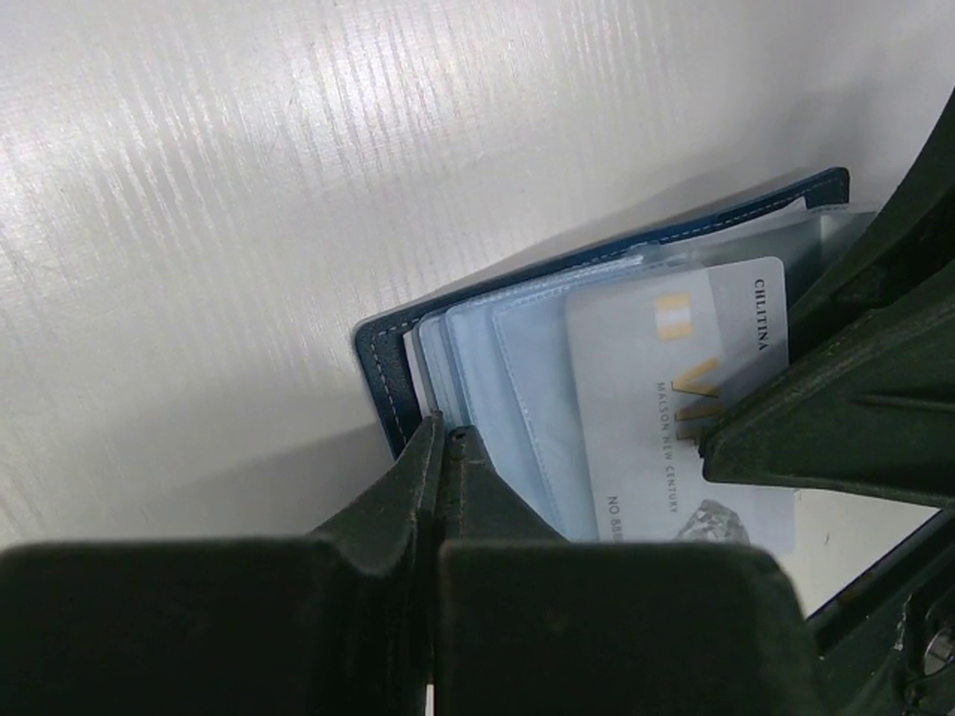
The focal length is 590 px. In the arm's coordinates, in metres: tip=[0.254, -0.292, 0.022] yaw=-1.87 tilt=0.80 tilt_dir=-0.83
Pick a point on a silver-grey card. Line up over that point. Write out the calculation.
Silver-grey card: at (657, 403)
Going straight down, the gripper lands at: (442, 429)
Offset right in the picture ≈ 0.047 m
Offset up in the picture ≈ 0.008 m
Picture right, in the arm's axes = (cos(yaw), sin(yaw)) = (cos(-1.87), sin(-1.87)) = (-0.295, -0.956)
Picture up, in the arm's axes = (-sin(yaw), cos(yaw)) = (0.956, -0.295)
Move = offset right × picture right + offset up × picture up = 0.047 × (-0.295, -0.956) + 0.008 × (0.956, -0.295) = (-0.006, -0.047) m
Goal = tip + move = (0.254, -0.292) + (-0.006, -0.047) = (0.248, -0.339) m
Length of the move = √((-0.006)² + (-0.047)²) = 0.047 m
Already lined up (within 0.02 m)? 0.047 ≥ 0.02, so no
